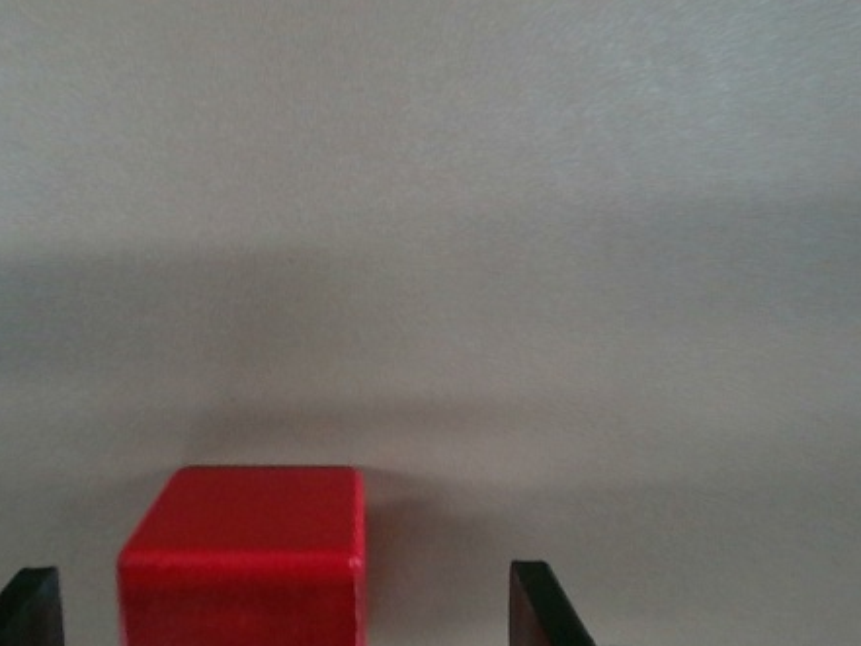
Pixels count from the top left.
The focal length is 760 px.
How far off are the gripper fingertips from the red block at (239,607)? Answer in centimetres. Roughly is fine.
2 centimetres

